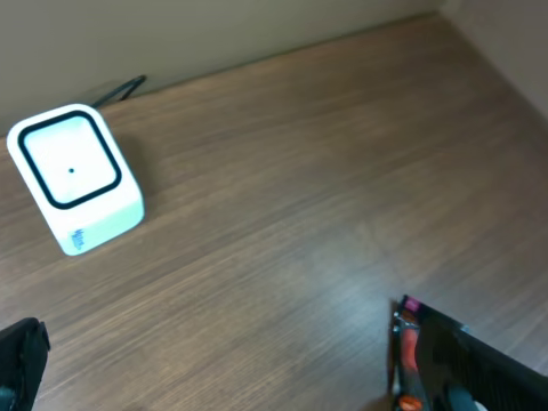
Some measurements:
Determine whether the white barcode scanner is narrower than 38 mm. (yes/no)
No

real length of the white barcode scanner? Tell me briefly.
End to end, the white barcode scanner spans about 138 mm.

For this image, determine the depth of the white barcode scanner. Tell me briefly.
From the lens, the white barcode scanner is about 348 mm away.

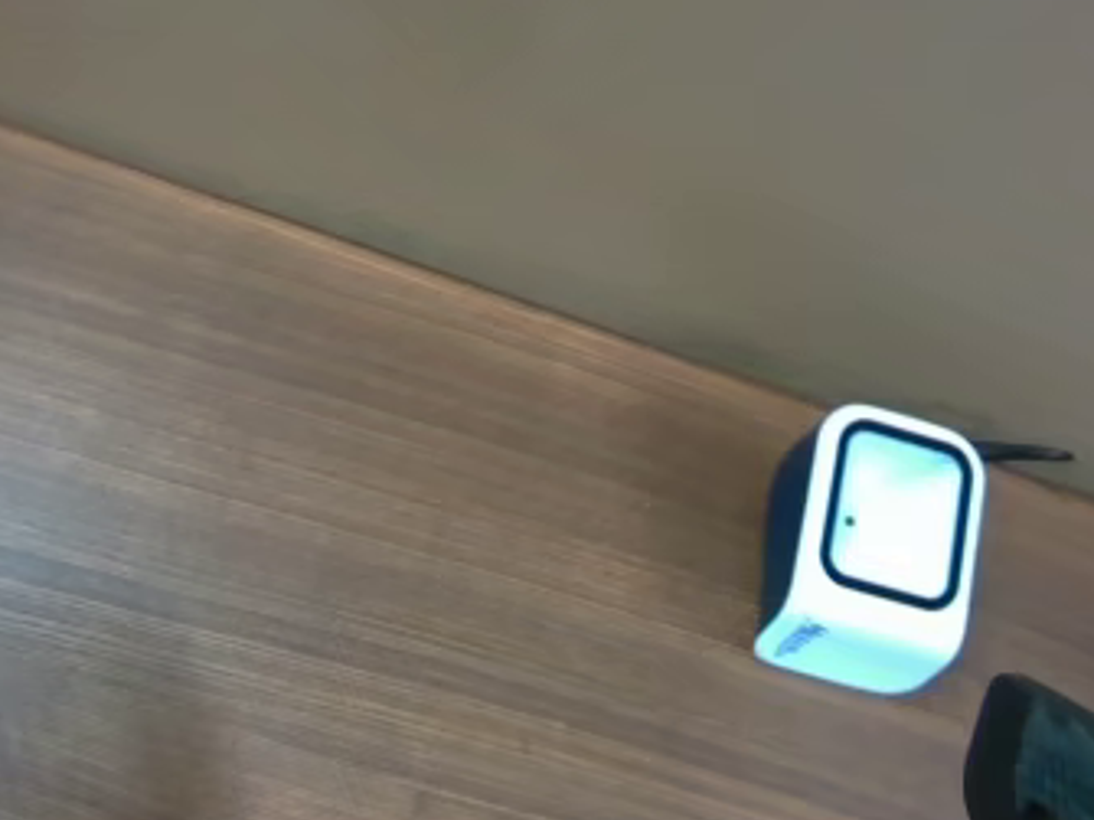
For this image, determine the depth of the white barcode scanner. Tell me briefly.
From the lens, the white barcode scanner is about 521 mm away.

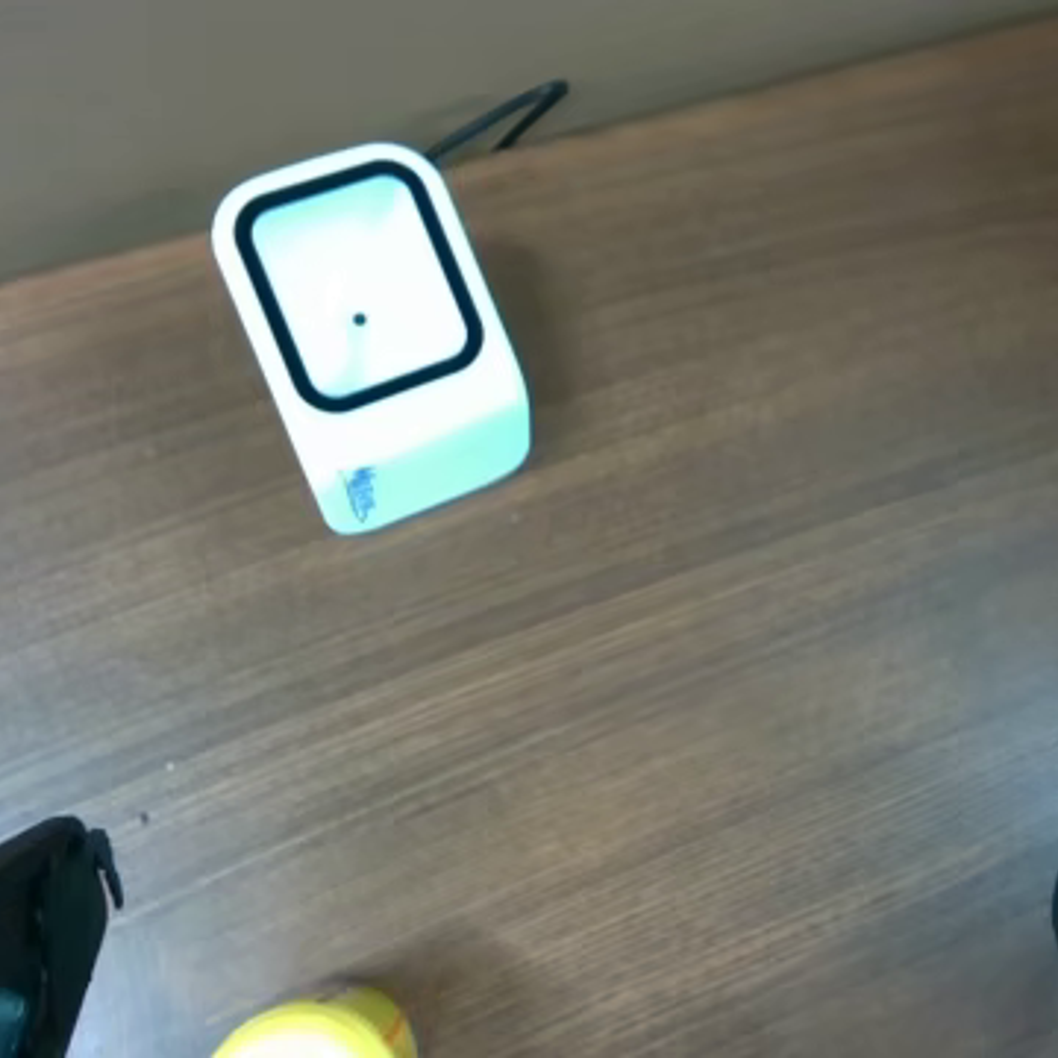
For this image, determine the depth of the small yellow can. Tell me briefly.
From the lens, the small yellow can is about 279 mm away.

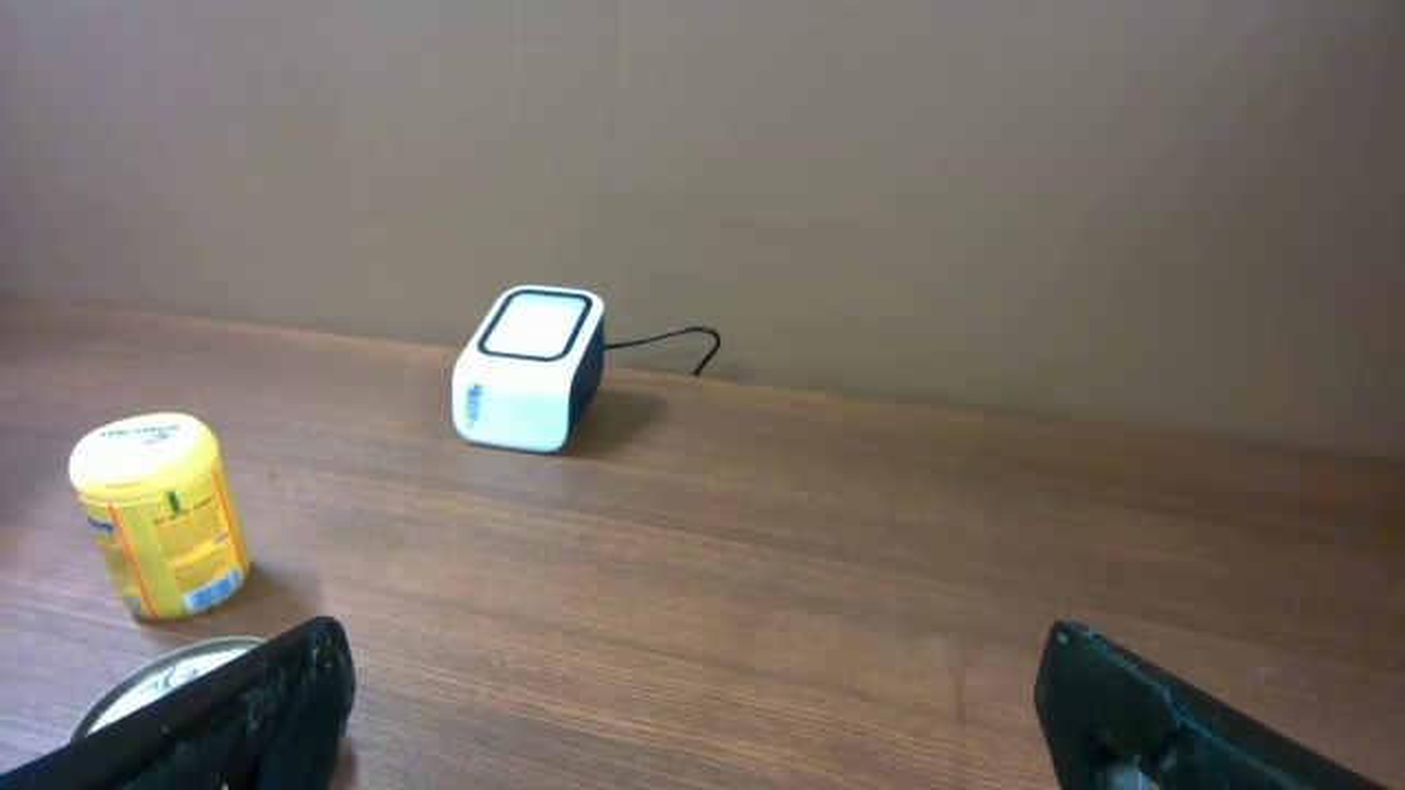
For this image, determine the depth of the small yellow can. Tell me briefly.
From the lens, the small yellow can is about 326 mm away.

